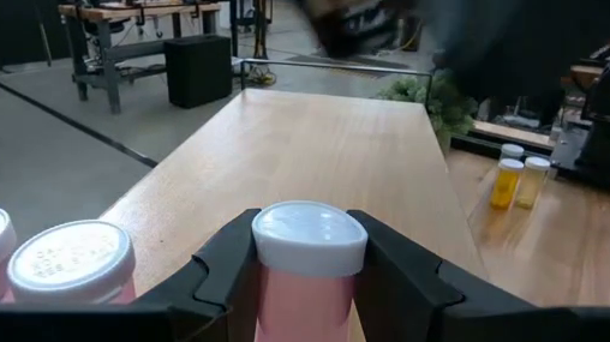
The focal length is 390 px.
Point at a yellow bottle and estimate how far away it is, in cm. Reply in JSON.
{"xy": [510, 166], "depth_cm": 47.8}
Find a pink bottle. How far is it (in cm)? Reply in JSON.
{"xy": [311, 238], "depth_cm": 8.3}
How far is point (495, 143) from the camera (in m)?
0.661
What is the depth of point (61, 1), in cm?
343.4
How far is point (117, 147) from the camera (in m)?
2.694
